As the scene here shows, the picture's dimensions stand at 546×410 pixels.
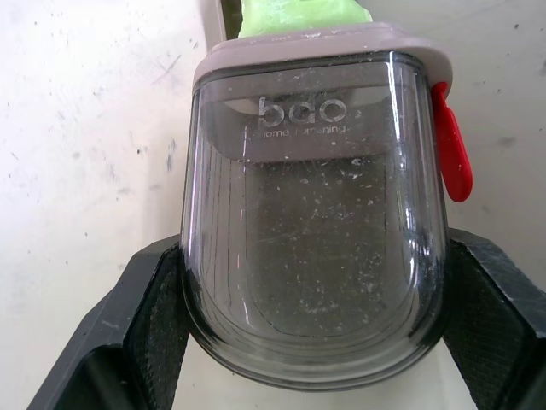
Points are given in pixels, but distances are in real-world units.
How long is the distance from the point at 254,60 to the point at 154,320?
0.220 ft

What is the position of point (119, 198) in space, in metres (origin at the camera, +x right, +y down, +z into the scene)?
(-0.059, -0.003, 0.125)

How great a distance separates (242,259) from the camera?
0.08 meters

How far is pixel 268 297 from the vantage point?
76mm

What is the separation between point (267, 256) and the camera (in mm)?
78

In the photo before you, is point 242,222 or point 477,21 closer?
point 242,222

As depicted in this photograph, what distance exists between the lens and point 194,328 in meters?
0.08

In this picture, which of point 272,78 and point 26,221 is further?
point 26,221

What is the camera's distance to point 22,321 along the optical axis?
0.370ft

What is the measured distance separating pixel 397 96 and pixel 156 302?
7.3 cm

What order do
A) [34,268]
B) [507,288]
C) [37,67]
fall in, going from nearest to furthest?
[507,288], [34,268], [37,67]

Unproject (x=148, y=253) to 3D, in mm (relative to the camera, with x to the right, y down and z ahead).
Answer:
(-31, 12, 81)

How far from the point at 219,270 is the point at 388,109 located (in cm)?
5.5

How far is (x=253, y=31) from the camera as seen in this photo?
9.8 cm

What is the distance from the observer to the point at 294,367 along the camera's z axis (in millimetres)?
74

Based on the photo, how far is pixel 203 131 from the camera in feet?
0.29

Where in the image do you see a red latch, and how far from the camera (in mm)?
(452, 154), 81 mm
